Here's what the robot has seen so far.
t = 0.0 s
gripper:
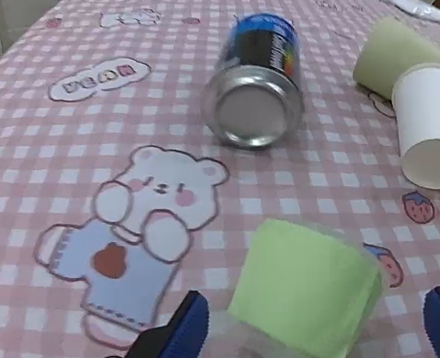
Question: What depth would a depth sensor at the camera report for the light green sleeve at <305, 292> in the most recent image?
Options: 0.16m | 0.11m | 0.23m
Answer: 0.11m

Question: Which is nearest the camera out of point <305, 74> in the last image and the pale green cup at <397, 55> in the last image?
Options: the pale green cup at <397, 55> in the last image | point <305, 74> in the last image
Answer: the pale green cup at <397, 55> in the last image

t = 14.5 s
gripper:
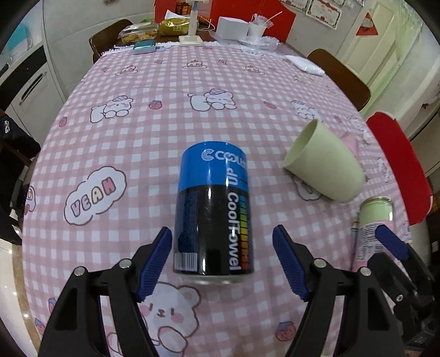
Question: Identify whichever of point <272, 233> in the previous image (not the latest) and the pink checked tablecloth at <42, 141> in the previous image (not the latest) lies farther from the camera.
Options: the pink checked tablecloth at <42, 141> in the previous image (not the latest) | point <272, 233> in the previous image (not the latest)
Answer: the pink checked tablecloth at <42, 141> in the previous image (not the latest)

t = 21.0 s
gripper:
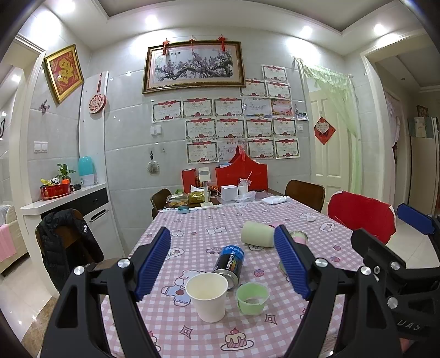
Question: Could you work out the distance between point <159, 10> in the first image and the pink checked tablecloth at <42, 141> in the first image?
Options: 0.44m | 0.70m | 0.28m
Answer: 0.28m

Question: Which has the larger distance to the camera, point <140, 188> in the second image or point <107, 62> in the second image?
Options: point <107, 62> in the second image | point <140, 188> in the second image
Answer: point <107, 62> in the second image

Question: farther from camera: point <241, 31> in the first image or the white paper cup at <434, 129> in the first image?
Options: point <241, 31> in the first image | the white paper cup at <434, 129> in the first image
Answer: point <241, 31> in the first image

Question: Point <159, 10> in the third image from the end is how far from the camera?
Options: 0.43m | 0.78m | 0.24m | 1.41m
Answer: 0.43m

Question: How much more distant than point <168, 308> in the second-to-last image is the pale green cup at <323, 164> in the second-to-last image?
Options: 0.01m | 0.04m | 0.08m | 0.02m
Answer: 0.04m

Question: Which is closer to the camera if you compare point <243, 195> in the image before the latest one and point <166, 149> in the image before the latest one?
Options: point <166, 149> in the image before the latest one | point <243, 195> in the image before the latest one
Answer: point <243, 195> in the image before the latest one

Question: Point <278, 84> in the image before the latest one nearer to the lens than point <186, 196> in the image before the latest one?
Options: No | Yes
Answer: No

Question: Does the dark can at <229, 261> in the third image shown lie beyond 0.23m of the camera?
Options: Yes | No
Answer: Yes

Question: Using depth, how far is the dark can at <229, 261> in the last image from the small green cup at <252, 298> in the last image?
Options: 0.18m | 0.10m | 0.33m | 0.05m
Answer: 0.10m

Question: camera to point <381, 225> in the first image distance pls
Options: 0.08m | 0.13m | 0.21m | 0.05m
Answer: 0.21m

